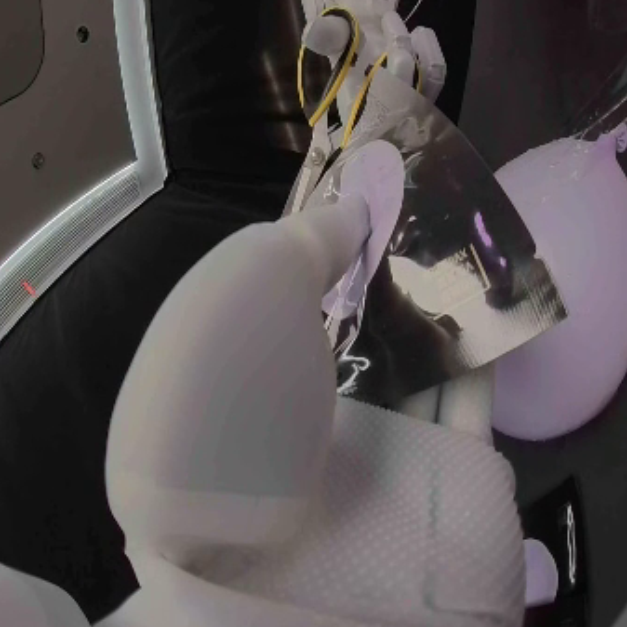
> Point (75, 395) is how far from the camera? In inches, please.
It's about 25.1 in away.
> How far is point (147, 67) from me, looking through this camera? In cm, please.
Maybe 101.8 cm.
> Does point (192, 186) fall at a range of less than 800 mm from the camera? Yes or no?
No.
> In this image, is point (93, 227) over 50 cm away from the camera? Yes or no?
Yes.
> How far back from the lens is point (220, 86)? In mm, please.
Depth: 1077 mm.
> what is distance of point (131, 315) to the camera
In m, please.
It's 0.857 m away.
